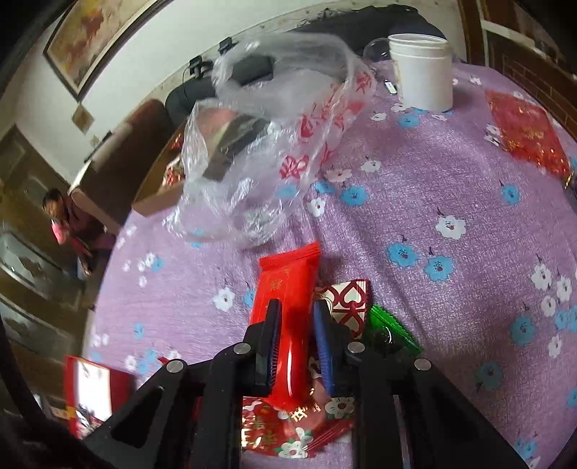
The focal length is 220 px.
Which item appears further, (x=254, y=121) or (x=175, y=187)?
(x=175, y=187)

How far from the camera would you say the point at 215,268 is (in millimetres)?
215

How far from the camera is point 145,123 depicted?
3.678 ft

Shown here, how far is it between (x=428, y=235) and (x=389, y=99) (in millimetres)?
230

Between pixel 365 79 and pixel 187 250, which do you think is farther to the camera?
pixel 187 250

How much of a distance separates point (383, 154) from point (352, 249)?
0.379ft

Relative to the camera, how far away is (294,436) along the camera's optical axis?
4.17 inches

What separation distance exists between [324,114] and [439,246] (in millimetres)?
164

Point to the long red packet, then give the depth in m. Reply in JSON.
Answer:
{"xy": [285, 289], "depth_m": 0.146}

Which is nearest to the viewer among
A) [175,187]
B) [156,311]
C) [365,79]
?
[365,79]

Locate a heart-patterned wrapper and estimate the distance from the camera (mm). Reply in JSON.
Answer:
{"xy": [350, 303], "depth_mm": 141}

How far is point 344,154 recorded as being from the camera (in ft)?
0.728

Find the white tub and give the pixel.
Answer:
(422, 72)

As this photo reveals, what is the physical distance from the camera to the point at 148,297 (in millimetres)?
241

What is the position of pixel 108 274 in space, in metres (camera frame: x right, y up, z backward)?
(-0.354, -0.049, -0.312)

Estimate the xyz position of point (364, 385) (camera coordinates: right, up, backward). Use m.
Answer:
(0.022, -0.043, -0.058)

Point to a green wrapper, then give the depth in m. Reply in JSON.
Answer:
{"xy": [393, 328], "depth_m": 0.122}

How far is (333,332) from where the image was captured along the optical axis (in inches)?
3.55

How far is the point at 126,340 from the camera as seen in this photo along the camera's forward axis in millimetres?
220

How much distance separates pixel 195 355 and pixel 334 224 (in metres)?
0.172

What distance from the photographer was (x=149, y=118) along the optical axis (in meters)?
1.151
